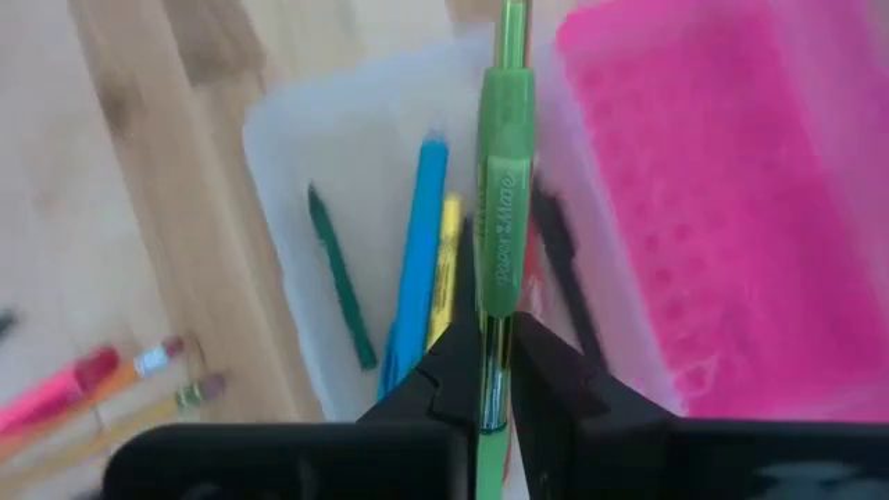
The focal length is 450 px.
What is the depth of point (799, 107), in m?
0.215
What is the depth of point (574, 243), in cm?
20.5
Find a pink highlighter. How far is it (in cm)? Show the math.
Location: (72, 384)
Edges: (49, 378), (67, 407)
Size in the image = √((67 − 49)² + (407 − 378)²) = 34 px
Physical size ≈ 1.6 cm
Depth = focal length × physical size ÷ size in the image = 450 × 1.6 ÷ 34 = 21.2 cm
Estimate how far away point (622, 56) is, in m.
0.217
